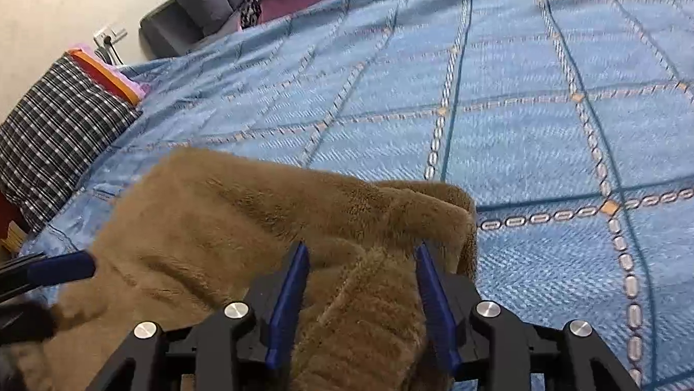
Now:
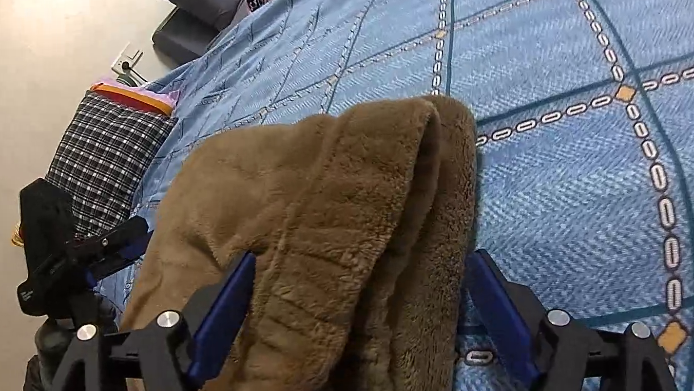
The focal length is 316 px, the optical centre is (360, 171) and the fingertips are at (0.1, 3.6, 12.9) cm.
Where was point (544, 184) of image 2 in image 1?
[531, 281]
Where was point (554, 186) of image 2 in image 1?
[540, 284]
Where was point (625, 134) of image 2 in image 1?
[606, 246]
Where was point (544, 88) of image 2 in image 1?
[537, 189]
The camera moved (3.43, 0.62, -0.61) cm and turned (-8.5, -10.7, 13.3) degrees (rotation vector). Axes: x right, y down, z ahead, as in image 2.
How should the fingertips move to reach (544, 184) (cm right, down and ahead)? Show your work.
In image 1: (531, 281)
Lens distortion: too large to triangulate
Depth by eye: about 13.6 cm
Right of the camera: about 9.0 cm
Down from the camera: about 0.6 cm
From the fingertips = (right, down, depth) - fingertips = (9.0, 0.6, 13.6) - (0.1, 3.6, 12.9) = (8.9, -3.0, 0.7) cm
Between the fingers? no
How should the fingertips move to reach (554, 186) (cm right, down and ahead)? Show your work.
In image 1: (540, 284)
Lens distortion: too large to triangulate
Depth by eye: about 13.1 cm
Right of the camera: about 9.3 cm
Down from the camera: about 0.7 cm
From the fingertips = (right, down, depth) - fingertips = (9.3, 0.7, 13.1) - (0.1, 3.6, 12.9) = (9.2, -2.9, 0.2) cm
Between the fingers? no
